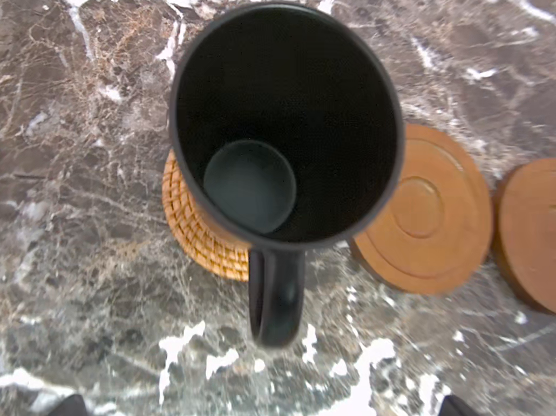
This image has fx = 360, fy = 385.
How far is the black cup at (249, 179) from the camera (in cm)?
18.5
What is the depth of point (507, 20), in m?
0.305
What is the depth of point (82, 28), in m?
0.234
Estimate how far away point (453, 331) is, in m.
0.245
